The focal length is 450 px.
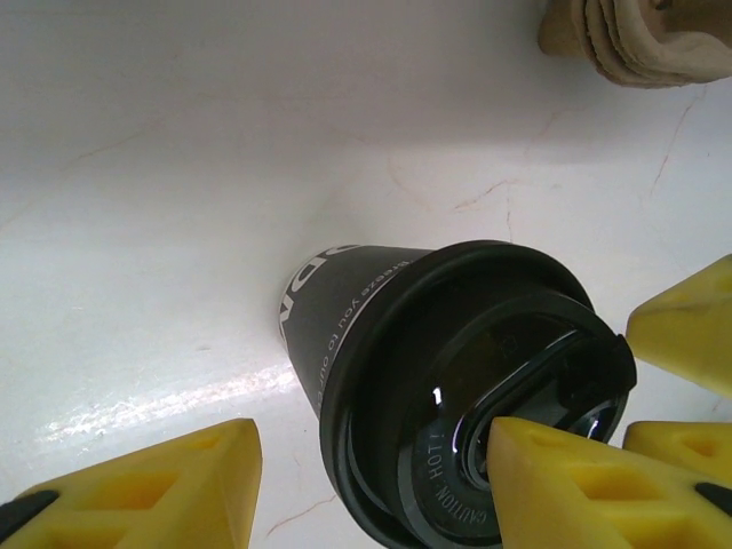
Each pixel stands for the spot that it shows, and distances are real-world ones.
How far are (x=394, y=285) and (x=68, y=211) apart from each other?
132 millimetres

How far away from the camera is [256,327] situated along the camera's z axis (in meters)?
0.202

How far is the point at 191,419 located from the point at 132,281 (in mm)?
66

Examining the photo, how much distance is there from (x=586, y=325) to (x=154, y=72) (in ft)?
0.560

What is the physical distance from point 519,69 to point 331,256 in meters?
0.149

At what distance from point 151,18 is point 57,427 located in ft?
0.527

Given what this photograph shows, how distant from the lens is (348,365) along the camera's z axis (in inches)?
4.13

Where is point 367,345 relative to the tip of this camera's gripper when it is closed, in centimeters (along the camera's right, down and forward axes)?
(-0.1, -1.8, 1.1)

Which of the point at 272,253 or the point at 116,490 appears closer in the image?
the point at 116,490

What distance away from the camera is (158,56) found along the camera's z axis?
16.8cm

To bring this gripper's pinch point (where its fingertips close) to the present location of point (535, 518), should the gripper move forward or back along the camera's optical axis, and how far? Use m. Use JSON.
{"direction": "back", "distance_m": 0.025}

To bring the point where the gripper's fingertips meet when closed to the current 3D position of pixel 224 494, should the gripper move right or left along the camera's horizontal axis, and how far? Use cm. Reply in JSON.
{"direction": "left", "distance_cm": 2.5}

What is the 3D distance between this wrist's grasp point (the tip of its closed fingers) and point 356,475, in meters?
0.023

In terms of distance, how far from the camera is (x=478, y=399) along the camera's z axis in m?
0.102

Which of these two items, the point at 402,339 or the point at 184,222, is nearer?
the point at 402,339

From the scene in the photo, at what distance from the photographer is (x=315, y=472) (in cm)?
22.8

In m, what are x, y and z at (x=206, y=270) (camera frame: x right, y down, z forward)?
(-0.067, -0.001, 0.189)

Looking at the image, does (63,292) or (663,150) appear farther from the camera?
(663,150)

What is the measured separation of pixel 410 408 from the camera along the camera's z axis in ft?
0.315

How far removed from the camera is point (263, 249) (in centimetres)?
19.7

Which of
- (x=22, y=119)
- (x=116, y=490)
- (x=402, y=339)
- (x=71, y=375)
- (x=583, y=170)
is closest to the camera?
(x=116, y=490)

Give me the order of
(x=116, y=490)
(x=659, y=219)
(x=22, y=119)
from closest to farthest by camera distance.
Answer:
1. (x=116, y=490)
2. (x=22, y=119)
3. (x=659, y=219)

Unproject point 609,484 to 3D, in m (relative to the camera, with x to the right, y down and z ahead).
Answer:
(0.039, 0.034, 0.071)

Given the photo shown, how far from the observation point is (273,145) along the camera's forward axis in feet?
0.627

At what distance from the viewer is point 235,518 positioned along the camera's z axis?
79mm

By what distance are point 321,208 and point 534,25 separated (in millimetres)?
153

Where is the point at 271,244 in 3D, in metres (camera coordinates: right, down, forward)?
(-0.042, -0.013, 0.198)
